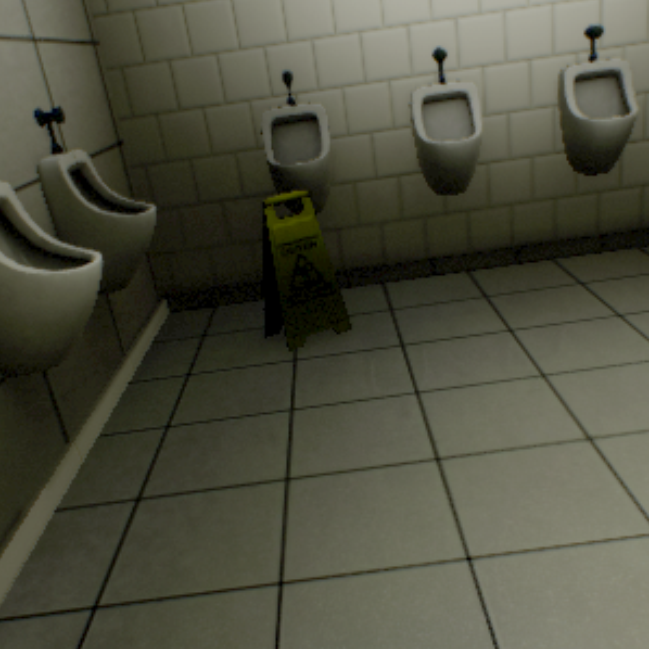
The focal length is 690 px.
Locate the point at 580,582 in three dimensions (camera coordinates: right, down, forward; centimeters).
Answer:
(63, 64, 165)

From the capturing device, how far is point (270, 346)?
3430mm

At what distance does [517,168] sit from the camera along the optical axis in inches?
154

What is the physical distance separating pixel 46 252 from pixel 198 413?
91 centimetres

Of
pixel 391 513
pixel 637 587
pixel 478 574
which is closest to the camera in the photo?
pixel 637 587

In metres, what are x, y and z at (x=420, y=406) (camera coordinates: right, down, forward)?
(0.37, 0.32, 2.62)

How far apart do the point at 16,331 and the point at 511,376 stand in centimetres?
179

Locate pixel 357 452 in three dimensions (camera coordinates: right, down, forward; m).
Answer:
(0.11, 0.45, 2.37)

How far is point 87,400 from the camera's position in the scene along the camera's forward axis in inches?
110

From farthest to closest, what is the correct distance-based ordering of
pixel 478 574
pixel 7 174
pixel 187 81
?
pixel 187 81 > pixel 7 174 > pixel 478 574

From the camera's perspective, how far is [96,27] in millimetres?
3659

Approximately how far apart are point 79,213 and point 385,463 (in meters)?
1.50

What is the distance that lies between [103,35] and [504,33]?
2071 millimetres

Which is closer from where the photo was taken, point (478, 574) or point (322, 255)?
point (478, 574)

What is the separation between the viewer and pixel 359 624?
5.36 ft

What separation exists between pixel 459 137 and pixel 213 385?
74.8 inches

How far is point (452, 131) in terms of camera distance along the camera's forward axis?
380 cm

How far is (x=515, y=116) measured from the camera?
3826 mm

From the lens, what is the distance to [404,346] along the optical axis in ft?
10.5

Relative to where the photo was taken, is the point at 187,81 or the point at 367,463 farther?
the point at 187,81

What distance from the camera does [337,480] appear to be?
2.23 meters

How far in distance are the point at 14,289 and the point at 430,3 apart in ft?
8.74
